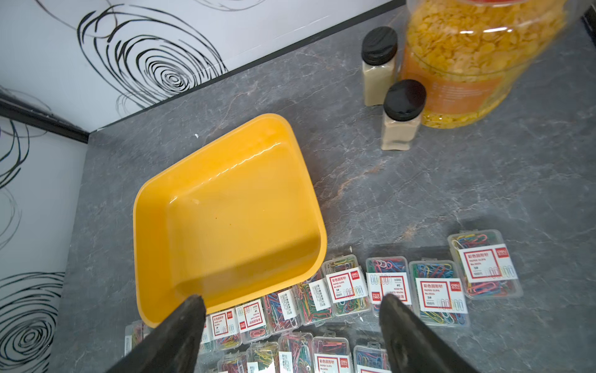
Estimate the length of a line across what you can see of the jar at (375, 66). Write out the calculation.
True span ≈ 4.2 cm
Edge pixels: (362, 66), (395, 66)
Span in the image = 395 − 362 = 33 px
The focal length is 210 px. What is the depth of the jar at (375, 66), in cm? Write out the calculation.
Distance from the camera = focal length × true span / span in the image = 210 × 4.2 / 33 = 26.7 cm
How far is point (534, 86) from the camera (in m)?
0.279
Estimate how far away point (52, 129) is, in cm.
63.5
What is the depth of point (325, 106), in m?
0.386
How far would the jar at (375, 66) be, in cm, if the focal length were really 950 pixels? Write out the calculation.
Distance from the camera = focal length × true span / span in the image = 950 × 4.2 / 33 = 120.9 cm
